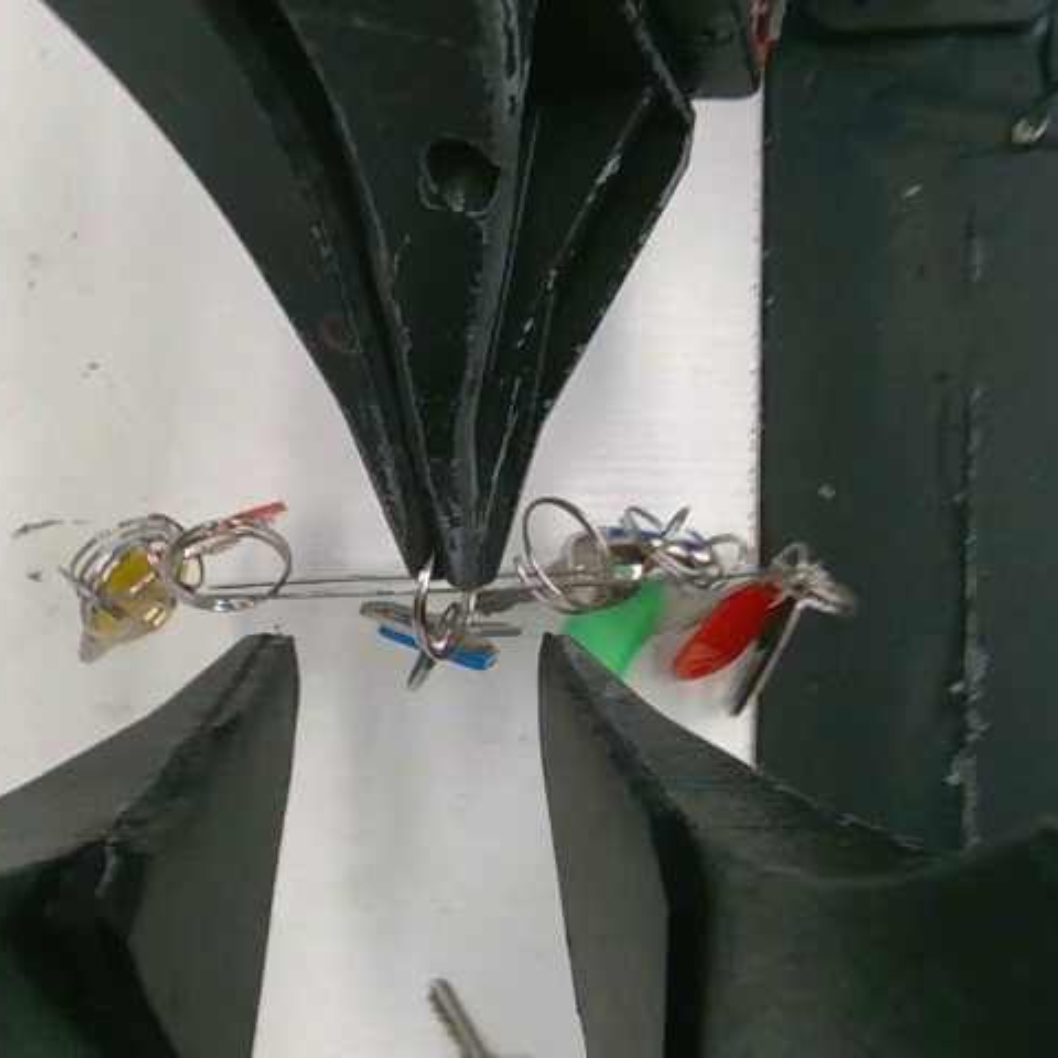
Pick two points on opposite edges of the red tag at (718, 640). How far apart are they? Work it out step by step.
Physical size ≈ 3.9 cm
Endpoints: (682, 677), (775, 584)
Size in pixels = √((775 − 682)² + (677 − 584)²) = 132 px
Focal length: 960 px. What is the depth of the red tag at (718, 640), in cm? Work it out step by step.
Distance = focal length × physical size ÷ size in pixels = 960 × 3.9 ÷ 132 = 28.4 cm
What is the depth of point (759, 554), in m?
0.29
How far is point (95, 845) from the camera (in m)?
0.07
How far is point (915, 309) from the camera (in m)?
0.28
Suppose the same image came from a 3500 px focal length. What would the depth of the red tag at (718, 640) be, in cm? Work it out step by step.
Distance = focal length × physical size ÷ size in pixels = 3500 × 3.9 ÷ 132 = 103.4 cm
